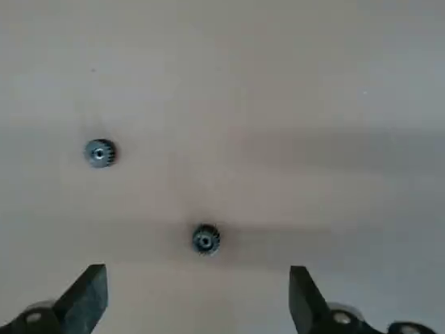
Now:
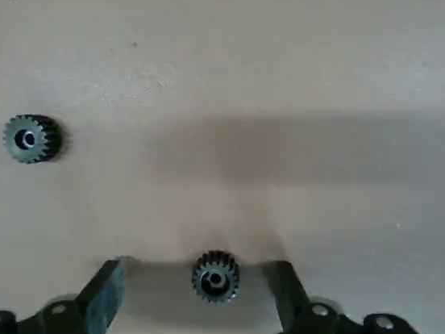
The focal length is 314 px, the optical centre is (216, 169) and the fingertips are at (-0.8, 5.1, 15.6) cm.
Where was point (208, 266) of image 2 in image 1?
[201, 233]
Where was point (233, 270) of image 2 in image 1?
[216, 235]
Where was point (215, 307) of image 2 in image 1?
[204, 258]
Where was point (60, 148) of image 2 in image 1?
[116, 159]
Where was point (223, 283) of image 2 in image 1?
[210, 244]
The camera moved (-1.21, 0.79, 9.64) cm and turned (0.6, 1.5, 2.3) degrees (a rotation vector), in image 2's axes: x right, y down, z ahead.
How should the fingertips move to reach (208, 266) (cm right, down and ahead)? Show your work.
In image 1: (201, 233)
Lens distortion: small
With the camera's turn undone = (201, 233) rotated by (-0.6, -1.5, -2.3) degrees = (195, 237)
Shift in y = 237 - 266 = -29 px
Pixels from centre = 237 - 169 = 68 px
Depth = (focal length · move down - pixels from centre · move ahead) / shift = (314 · 0.79 - 68 · 9.64) / (-29) = (248.06 - 655.52) / (-29) = -407.46 / (-29) = 14.1 cm
Right of the camera = (x - centre x) · depth / focal length = (208 - 216) · 14.1 / 314 = -0.4 cm
Down from the camera = (y - centre y) · depth / focal length = (266 - 169) · 14.1 / 314 = 4.4 cm
From the fingertips = (right, down, depth) - fingertips = (-0.4, 4.4, 14.1) - (-0.8, 5.1, 15.6) = (0.4, -0.7, -1.5) cm
Is that point where the fingertips would close? yes
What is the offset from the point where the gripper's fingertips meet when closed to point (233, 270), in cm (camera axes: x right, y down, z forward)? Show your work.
In image 1: (216, 235)
Lens distortion: small
With the camera's turn undone = (216, 235) rotated by (-0.6, -1.5, -2.3) degrees = (210, 239)
Shift in y = 239 - 270 = -31 px
Pixels from centre = 239 - 169 = 70 px
Depth = (focal length · move down - pixels from centre · move ahead) / shift = (314 · 0.79 - 70 · 9.64) / (-31) = (248.06 - 674.8) / (-31) = -426.74 / (-31) = 13.8 cm
Right of the camera = (x - centre x) · depth / focal length = (233 - 216) · 13.8 / 314 = 0.7 cm
Down from the camera = (y - centre y) · depth / focal length = (270 - 169) · 13.8 / 314 = 4.4 cm
From the fingertips = (right, down, depth) - fingertips = (0.7, 4.4, 13.8) - (-0.8, 5.1, 15.6) = (1.5, -0.7, -1.8) cm
Is that point where the fingertips would close? yes
